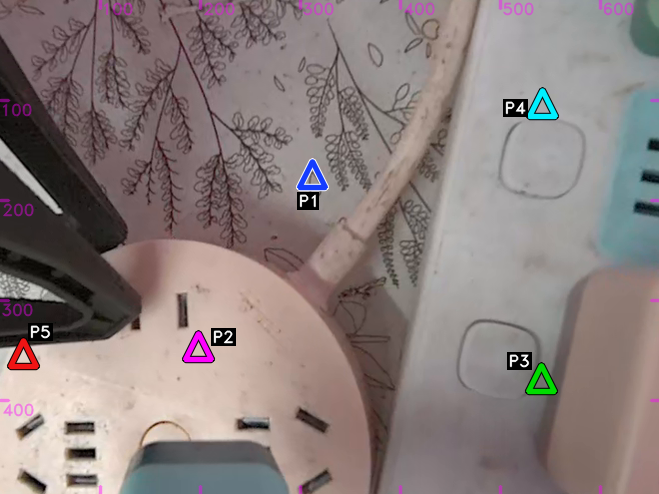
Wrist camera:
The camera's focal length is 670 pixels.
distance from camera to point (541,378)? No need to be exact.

15 centimeters.

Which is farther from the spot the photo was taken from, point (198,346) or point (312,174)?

Probably point (312,174).

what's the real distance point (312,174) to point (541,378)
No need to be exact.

Just about 8 centimeters.

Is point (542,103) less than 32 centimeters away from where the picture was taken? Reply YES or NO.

YES.

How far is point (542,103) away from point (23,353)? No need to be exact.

approx 14 centimeters

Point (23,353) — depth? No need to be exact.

16 centimeters, roughly.

